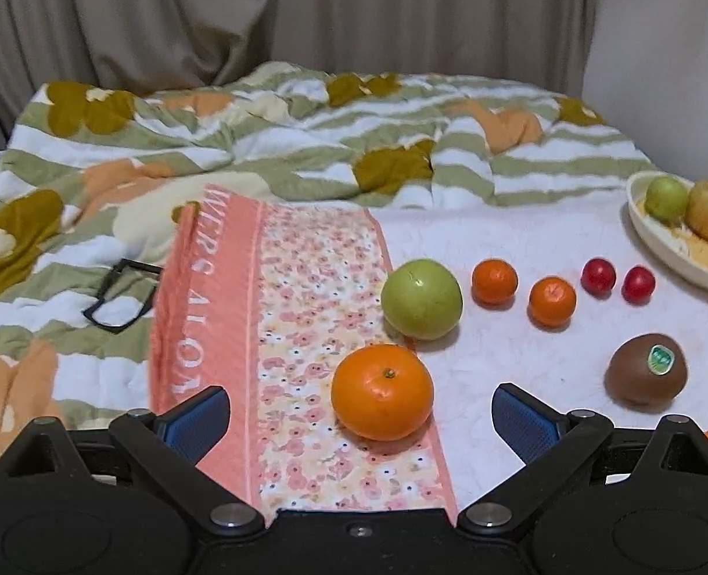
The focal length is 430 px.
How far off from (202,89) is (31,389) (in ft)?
3.518

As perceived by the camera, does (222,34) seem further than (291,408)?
Yes

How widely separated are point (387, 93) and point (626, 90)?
30.28 inches

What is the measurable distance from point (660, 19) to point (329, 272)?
1238mm

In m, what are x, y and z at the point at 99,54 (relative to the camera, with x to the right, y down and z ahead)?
(-0.780, -0.713, 1.019)

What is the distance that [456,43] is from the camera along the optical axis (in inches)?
51.32

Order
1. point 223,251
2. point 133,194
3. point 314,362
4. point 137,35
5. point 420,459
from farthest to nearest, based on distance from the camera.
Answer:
point 137,35, point 133,194, point 223,251, point 314,362, point 420,459

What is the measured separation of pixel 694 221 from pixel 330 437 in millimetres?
453

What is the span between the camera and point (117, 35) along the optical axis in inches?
39.36

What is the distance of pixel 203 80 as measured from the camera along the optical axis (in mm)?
1222

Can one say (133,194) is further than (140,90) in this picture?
No

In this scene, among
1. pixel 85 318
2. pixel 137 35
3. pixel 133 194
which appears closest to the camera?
pixel 85 318

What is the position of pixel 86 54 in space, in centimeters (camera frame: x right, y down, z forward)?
(-84.7, -73.8, 103.4)

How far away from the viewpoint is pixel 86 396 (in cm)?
47.6

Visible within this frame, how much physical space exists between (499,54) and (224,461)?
158.3cm

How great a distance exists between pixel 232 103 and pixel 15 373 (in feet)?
2.607

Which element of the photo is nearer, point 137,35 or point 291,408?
point 291,408

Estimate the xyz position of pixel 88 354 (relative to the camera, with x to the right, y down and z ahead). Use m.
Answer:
(-0.366, 0.091, 0.514)

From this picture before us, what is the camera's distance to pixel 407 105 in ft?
3.441

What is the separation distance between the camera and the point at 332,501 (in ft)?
0.725

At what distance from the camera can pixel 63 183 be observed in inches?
28.81

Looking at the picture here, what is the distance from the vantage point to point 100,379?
0.493 metres

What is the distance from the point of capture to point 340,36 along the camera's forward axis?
126.6cm
